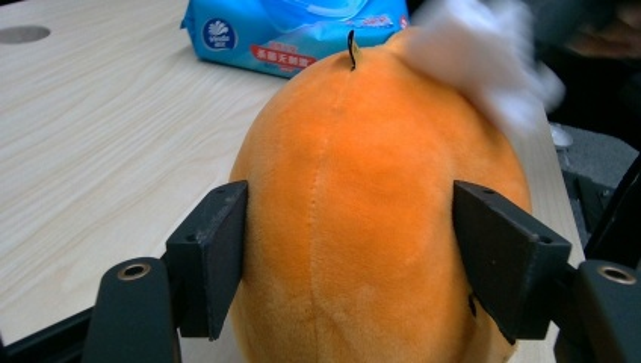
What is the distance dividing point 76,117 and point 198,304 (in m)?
0.25

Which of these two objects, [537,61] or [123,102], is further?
[123,102]

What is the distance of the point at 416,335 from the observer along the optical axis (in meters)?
0.07

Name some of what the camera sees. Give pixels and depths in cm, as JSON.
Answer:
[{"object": "plush fruit", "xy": [356, 197], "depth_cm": 7.8}]

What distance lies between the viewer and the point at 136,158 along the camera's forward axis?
21.8 cm

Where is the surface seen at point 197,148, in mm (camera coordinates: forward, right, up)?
(231, -87, 23)

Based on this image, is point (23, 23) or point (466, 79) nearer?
point (466, 79)

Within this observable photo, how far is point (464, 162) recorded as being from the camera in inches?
3.64

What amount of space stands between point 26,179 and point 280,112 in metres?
0.20

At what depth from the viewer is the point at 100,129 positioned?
23.6 centimetres

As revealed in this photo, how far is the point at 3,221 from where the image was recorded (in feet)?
0.57

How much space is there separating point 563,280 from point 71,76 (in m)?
0.36

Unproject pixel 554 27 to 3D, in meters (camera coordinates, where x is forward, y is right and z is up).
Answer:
(0.110, 0.079, 0.052)

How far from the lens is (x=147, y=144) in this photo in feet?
0.75

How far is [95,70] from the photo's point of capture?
29.3 cm

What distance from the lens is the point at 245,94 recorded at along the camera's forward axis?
287mm

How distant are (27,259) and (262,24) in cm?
23.1

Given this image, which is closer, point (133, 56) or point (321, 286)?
point (321, 286)
